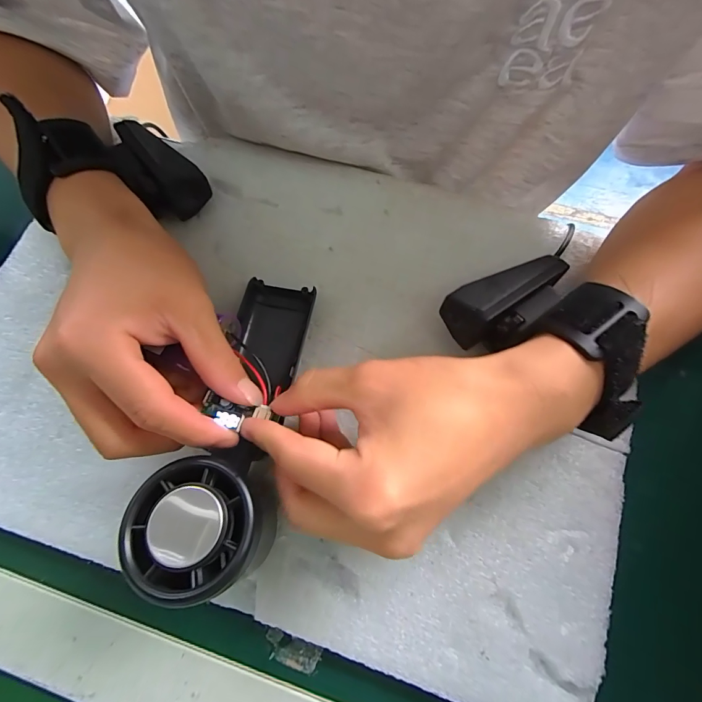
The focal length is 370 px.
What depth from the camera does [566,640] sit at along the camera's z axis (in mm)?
181

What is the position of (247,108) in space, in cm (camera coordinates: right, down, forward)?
(-6.2, -14.5, 22.1)

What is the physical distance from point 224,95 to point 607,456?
0.303 meters

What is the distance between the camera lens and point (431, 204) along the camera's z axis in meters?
0.255

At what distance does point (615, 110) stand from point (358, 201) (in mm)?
148

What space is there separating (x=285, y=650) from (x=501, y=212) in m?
0.297

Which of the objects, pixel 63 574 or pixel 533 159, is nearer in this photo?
pixel 63 574

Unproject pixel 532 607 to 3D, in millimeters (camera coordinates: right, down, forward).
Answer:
(91, 128, 185)

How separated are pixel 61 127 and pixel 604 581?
1.199ft

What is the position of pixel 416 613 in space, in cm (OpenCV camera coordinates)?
(3.3, 13.2, 18.6)

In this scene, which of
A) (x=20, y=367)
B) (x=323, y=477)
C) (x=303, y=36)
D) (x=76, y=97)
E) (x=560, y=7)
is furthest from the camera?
(x=76, y=97)

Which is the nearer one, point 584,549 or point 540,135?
point 584,549

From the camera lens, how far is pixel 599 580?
0.190 m

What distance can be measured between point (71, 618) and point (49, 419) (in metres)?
0.110

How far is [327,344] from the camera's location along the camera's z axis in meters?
0.230

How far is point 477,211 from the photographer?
0.848 ft

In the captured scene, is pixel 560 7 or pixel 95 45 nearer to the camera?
pixel 560 7

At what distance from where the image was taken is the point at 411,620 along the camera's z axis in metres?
0.185

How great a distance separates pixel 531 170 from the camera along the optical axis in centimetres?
24.2

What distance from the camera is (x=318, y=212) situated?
0.820ft

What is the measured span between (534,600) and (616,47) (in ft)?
0.898

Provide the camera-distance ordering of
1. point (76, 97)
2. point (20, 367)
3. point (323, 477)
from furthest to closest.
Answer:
point (76, 97)
point (20, 367)
point (323, 477)

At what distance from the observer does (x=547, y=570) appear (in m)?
0.189
